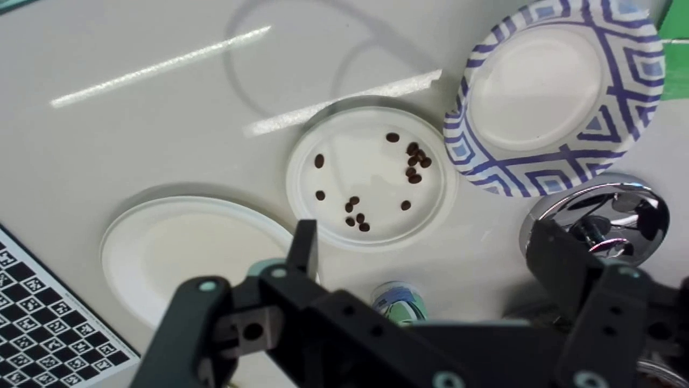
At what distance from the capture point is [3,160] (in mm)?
351

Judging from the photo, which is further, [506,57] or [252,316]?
[506,57]

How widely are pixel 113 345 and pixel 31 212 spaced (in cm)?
21.0

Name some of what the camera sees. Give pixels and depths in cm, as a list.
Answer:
- beans (413, 148): 32.9 cm
- bowl (552, 99): 30.9 cm
- cup (400, 301): 40.3 cm
- small plate (371, 175): 34.9 cm
- large plate (185, 250): 40.6 cm
- lid (634, 215): 36.0 cm

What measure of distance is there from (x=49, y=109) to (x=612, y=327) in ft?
1.30

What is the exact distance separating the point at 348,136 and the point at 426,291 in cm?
20.6

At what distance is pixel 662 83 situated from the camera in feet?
0.88

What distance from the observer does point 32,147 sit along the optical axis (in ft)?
1.13

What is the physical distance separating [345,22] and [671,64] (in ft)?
0.78

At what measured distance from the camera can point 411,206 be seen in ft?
1.20

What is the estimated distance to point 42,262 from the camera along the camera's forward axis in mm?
423

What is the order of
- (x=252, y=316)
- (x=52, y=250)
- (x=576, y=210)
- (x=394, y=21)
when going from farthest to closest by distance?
(x=52, y=250) → (x=576, y=210) → (x=394, y=21) → (x=252, y=316)

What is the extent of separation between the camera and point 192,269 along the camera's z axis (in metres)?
0.42

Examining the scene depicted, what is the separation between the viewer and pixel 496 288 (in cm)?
42.8

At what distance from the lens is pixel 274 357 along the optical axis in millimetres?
114

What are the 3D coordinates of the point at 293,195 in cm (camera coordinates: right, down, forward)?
(-4.8, 0.0, 34.9)

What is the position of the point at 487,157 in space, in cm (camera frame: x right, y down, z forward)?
(11.5, -3.2, 32.4)

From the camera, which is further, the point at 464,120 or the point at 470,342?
the point at 464,120
